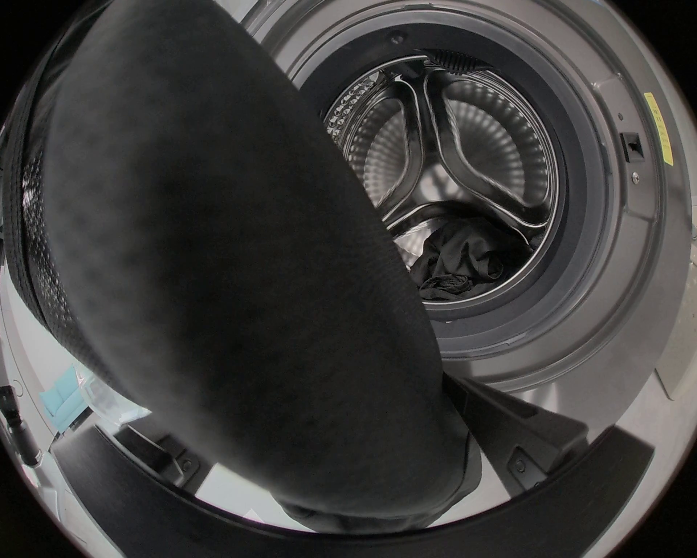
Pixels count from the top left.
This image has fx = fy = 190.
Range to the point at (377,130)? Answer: 13.9 in
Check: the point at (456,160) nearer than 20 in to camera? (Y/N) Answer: Y
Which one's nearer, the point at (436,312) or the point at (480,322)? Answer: the point at (480,322)
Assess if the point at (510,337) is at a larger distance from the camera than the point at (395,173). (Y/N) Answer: N
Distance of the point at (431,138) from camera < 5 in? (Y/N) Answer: N
